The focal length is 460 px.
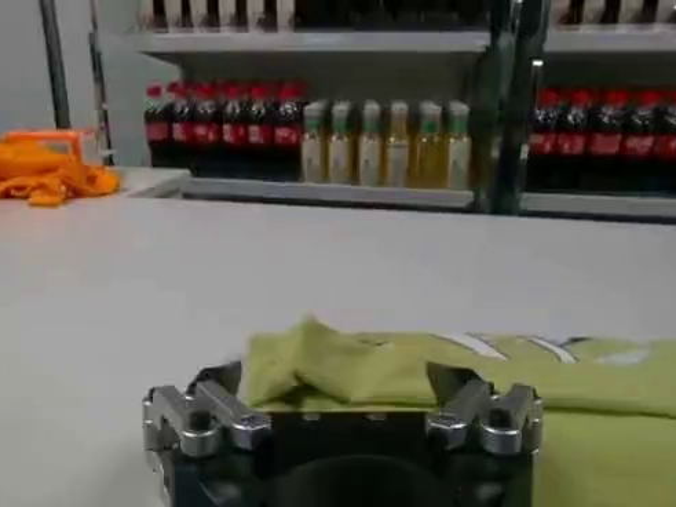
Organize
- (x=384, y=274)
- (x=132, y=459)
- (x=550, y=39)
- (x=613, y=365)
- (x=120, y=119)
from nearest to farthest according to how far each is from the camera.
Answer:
(x=132, y=459), (x=613, y=365), (x=384, y=274), (x=550, y=39), (x=120, y=119)

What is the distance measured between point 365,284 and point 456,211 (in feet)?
2.939

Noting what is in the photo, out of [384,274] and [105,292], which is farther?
[384,274]

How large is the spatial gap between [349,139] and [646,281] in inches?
32.46

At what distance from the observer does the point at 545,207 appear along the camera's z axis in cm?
113.5

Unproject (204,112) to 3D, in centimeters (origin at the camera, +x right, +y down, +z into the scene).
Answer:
(-34.9, -36.7, 116.4)

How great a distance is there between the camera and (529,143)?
102.1 centimetres

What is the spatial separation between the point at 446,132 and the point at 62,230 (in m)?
0.909

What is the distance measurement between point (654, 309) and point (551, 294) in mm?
78

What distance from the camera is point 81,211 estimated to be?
1.998 ft

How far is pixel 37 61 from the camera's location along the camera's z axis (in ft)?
5.756

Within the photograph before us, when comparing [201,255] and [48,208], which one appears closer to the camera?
[201,255]

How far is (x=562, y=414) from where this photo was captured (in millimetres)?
243

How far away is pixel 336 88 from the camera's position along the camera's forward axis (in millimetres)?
1407

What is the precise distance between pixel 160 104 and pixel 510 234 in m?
0.983

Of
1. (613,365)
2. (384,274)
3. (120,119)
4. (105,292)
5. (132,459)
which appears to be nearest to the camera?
(132,459)

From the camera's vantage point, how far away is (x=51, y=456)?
0.196 m

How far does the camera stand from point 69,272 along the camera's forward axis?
1.311ft

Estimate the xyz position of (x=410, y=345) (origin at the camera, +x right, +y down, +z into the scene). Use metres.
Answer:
(0.044, 0.056, 0.280)

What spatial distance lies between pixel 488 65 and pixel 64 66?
5.388 ft

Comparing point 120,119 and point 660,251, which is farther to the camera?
point 120,119

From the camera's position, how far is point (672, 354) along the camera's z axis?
0.308 meters

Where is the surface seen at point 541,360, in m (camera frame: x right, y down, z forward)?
(0.126, 0.066, 0.289)
